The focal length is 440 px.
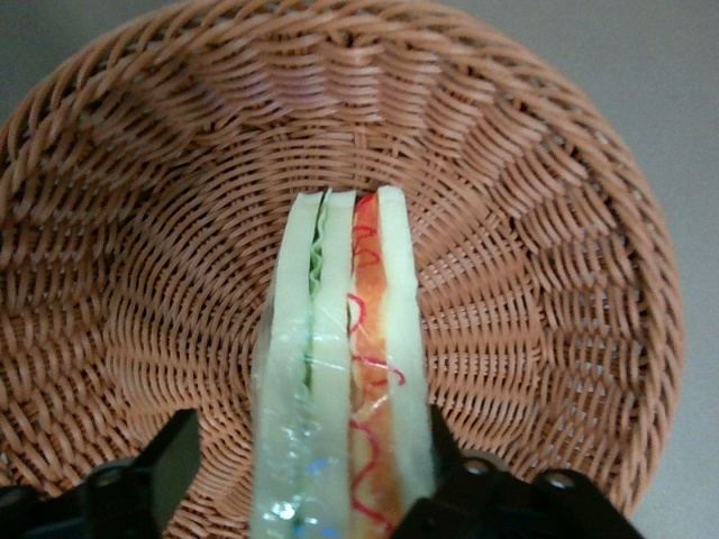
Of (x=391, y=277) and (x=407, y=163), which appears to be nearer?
(x=391, y=277)

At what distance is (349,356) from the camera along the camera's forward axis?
0.141 meters

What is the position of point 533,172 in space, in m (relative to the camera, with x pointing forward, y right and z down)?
(0.174, 0.068, -0.041)

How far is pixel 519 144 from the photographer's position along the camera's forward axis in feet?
0.547

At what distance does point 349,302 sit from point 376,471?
5.5cm

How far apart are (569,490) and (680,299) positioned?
105mm

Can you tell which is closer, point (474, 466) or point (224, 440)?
point (474, 466)

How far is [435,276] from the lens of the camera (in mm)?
203

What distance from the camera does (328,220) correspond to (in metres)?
0.177

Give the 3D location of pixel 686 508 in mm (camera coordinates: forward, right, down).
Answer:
(242, 181, 130)

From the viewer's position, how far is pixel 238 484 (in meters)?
0.227

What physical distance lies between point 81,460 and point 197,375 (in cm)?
6.5

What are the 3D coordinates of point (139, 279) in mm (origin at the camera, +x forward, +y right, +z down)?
(203, -104, 2)

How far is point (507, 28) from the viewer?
0.195 m

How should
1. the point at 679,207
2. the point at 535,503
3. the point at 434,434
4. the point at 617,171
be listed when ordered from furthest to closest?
the point at 679,207 → the point at 617,171 → the point at 434,434 → the point at 535,503

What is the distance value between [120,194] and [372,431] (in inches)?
5.85

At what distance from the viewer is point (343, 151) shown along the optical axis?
0.191 metres

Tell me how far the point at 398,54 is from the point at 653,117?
0.432ft

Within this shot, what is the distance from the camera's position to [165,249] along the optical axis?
0.200 meters

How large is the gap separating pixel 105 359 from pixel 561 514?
21.3 centimetres

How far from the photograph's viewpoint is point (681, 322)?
16.6cm

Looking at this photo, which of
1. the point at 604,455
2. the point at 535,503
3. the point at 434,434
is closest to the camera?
the point at 535,503

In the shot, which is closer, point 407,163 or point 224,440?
point 407,163
